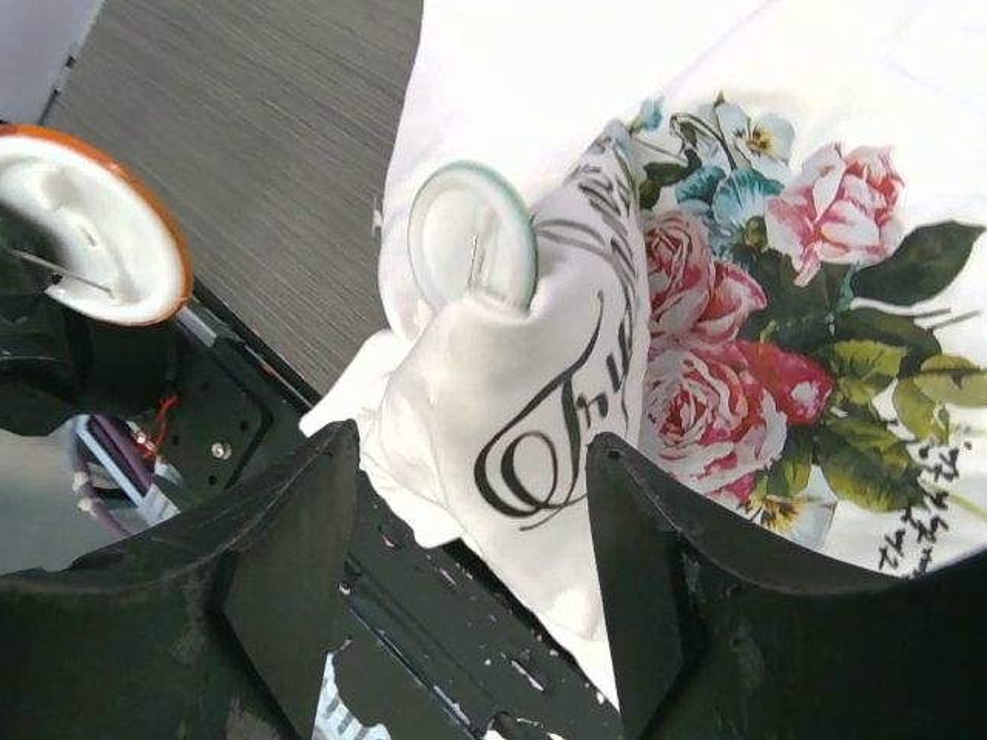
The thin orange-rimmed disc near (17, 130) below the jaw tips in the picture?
No.
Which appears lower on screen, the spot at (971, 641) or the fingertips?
In the 2D image, the spot at (971, 641) appears lower than the fingertips.
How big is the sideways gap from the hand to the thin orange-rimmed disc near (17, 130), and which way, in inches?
3.0 in left, more or less.
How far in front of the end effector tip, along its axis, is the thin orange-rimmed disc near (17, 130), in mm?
20 mm or so.
